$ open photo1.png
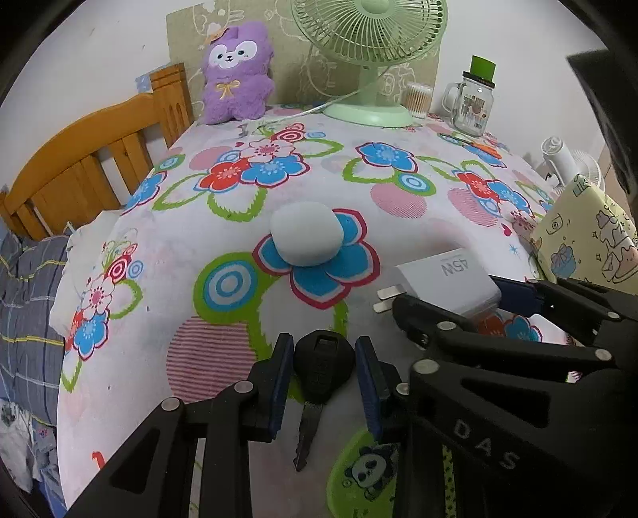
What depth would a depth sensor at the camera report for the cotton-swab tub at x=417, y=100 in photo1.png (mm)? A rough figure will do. 377 millimetres
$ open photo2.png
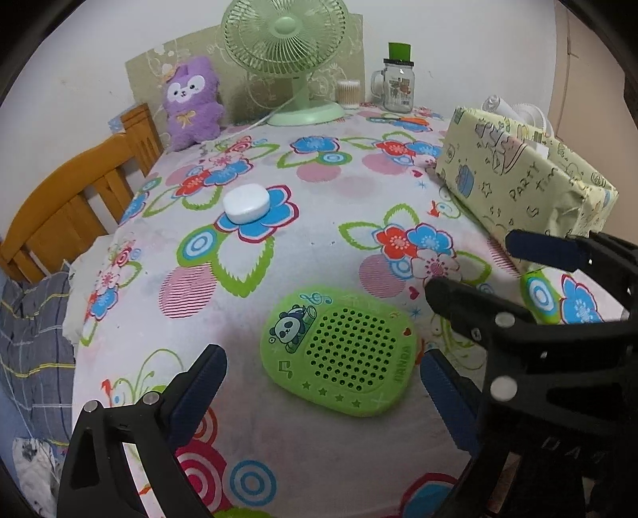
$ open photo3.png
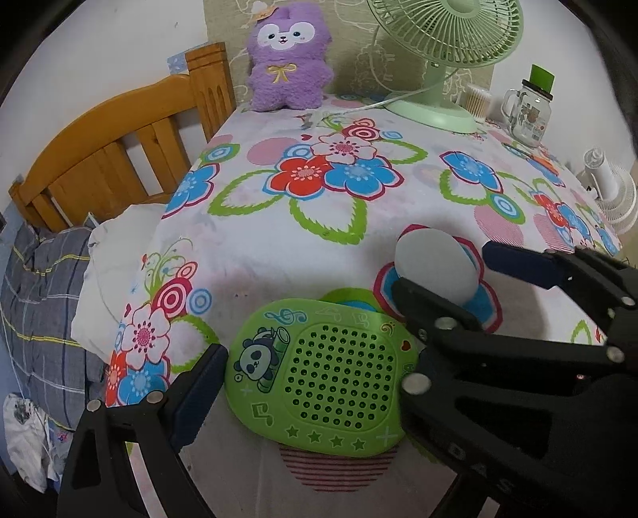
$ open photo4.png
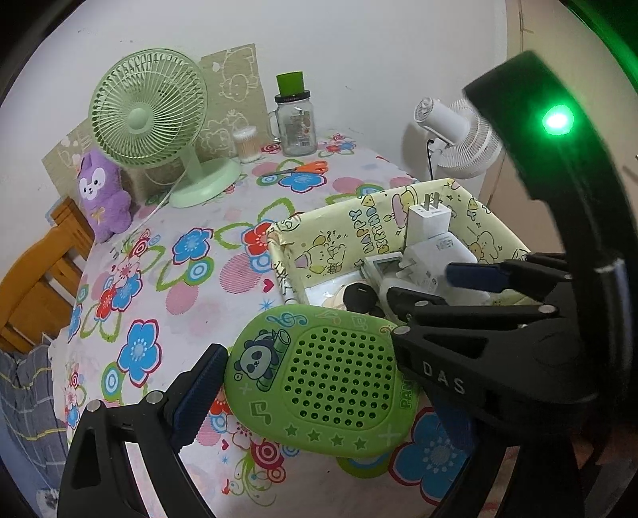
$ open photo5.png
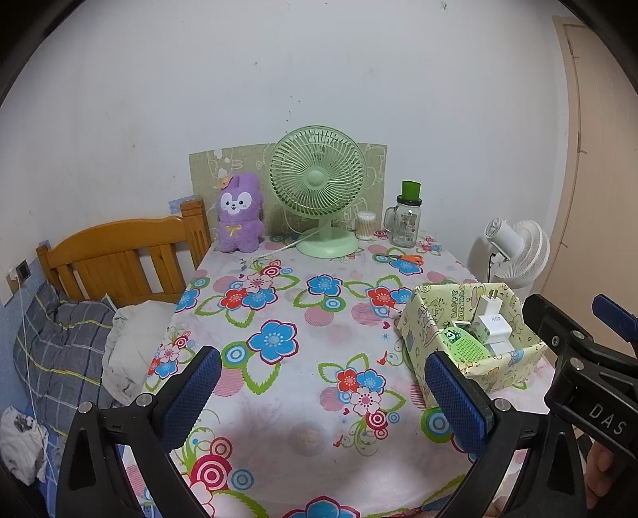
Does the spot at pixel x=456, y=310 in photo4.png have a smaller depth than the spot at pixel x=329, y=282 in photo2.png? Yes
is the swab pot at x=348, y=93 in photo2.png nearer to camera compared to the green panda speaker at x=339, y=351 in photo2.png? No
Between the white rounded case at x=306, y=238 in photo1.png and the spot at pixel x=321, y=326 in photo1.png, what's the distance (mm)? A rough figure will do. 55 millimetres
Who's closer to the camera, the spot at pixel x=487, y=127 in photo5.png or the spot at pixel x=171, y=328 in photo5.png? The spot at pixel x=171, y=328 in photo5.png
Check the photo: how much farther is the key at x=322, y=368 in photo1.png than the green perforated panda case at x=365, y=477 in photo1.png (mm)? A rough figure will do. 32 millimetres
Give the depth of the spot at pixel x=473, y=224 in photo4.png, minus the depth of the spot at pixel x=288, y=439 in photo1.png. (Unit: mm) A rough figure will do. 102 millimetres
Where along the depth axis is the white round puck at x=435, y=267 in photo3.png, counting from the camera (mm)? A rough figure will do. 124 millimetres
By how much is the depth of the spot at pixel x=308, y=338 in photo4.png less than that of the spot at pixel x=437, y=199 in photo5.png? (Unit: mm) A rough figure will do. 645 millimetres
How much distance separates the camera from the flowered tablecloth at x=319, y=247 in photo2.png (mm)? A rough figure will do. 194 millimetres
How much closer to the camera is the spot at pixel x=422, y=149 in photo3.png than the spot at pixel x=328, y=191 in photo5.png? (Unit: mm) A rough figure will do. 255 millimetres
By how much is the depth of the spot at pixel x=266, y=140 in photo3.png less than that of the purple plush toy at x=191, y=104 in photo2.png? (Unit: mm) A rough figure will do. 101 millimetres
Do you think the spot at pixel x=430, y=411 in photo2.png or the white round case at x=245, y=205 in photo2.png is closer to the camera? The spot at pixel x=430, y=411 in photo2.png
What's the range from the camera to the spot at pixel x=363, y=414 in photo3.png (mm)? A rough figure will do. 91 millimetres
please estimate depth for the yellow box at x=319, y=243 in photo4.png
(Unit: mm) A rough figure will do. 211 millimetres
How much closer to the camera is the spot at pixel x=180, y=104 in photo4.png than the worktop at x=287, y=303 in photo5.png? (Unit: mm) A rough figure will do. 226 millimetres
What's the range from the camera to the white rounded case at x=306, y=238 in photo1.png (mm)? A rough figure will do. 152 millimetres
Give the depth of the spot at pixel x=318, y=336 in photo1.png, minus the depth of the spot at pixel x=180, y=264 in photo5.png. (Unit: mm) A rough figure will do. -620 millimetres
